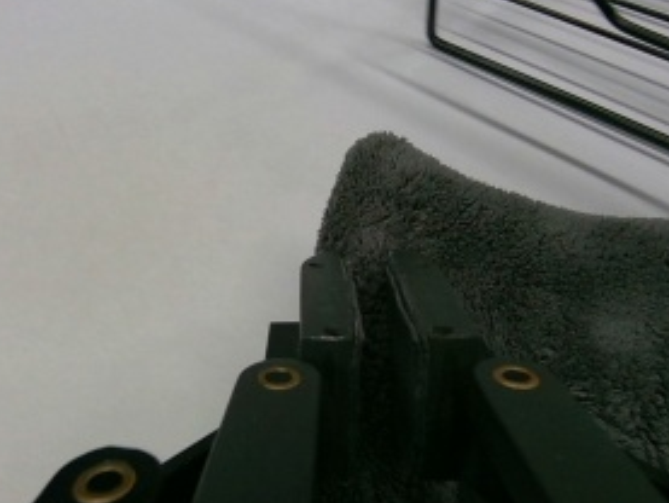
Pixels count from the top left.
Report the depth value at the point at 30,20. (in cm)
Approx. 27.0 cm
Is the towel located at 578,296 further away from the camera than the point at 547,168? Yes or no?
No
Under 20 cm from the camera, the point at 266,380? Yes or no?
Yes
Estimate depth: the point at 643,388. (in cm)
Approx. 9.6 cm
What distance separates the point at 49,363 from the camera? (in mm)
Approx. 161 mm
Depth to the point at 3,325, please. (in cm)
Approx. 17.0 cm
